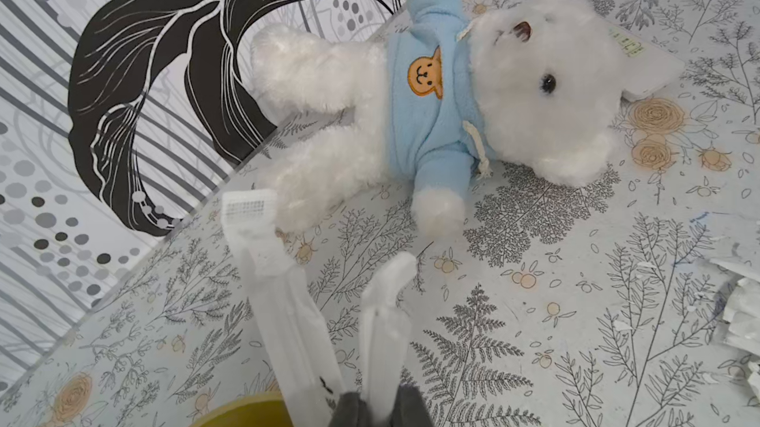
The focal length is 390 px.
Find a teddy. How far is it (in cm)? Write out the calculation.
Location: (465, 94)
Endpoints: (291, 147), (607, 30)
Span in pixels = √((607 - 291)² + (147 - 30)²) = 337 px
Physical span ≈ 26.2 cm
Depth = focal length × physical span / span in pixels = 390 × 26.2 / 337 = 30.3 cm
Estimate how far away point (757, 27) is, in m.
0.353
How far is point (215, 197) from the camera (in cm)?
44.7
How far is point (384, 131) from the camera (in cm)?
33.1
